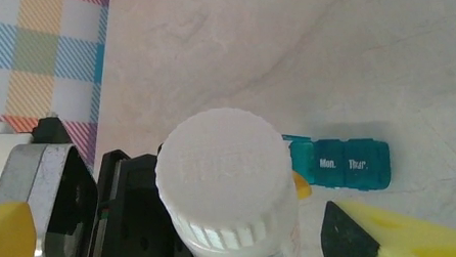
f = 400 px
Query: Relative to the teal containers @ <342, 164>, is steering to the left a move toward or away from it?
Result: Away from.
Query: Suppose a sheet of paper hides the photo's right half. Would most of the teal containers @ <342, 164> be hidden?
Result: Yes.
